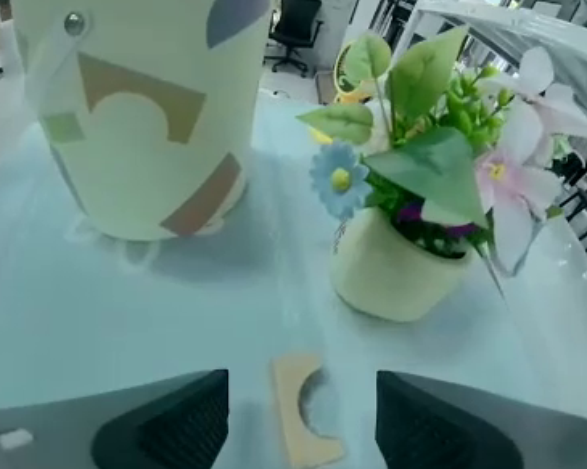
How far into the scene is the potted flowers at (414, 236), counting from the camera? roughly 14.8 cm
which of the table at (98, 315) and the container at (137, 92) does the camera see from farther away the table
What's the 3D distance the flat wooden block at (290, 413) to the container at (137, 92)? roughly 18.4 cm
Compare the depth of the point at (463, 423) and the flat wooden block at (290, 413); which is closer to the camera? the point at (463, 423)
